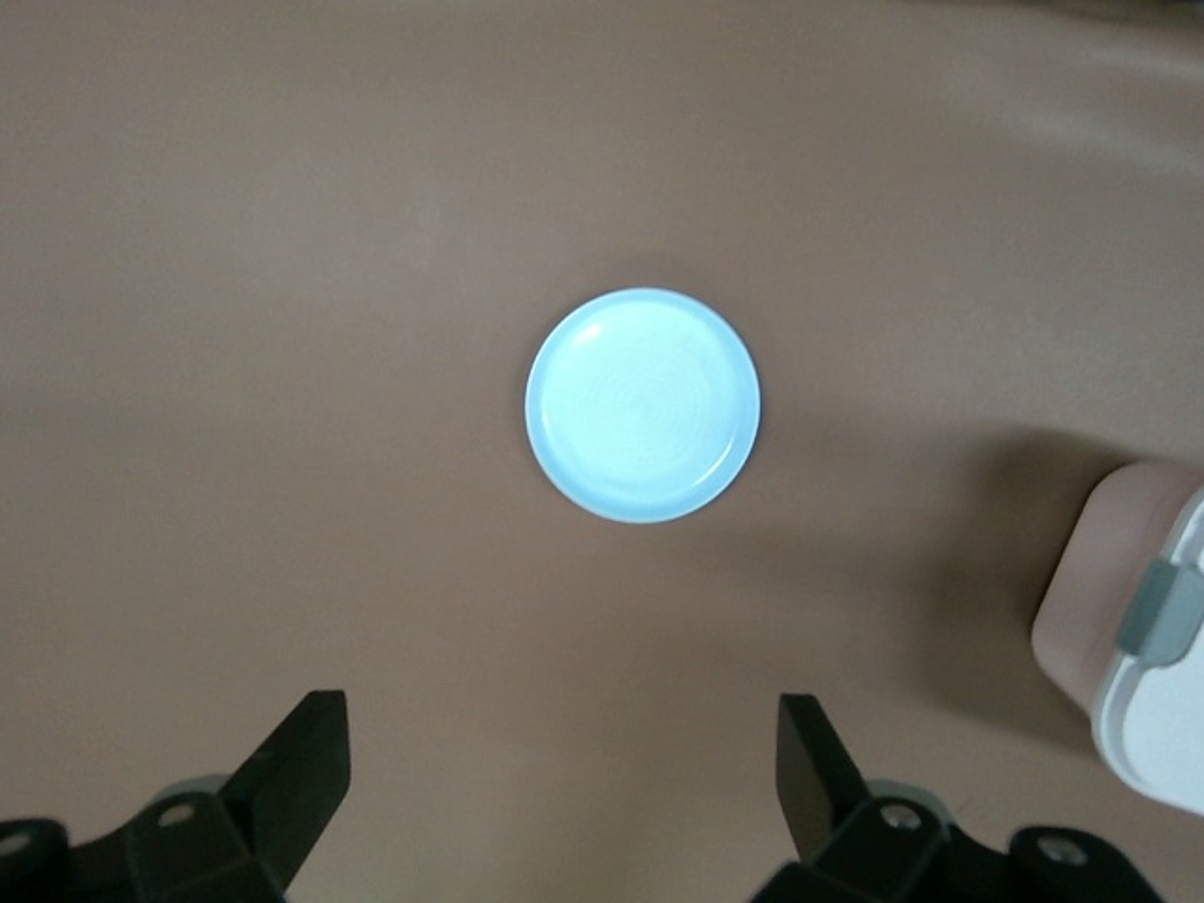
Q1. distance camera the light blue plate
A1. ~59.0 centimetres

Q2. width of the light blue plate?
A2. ~18.6 centimetres

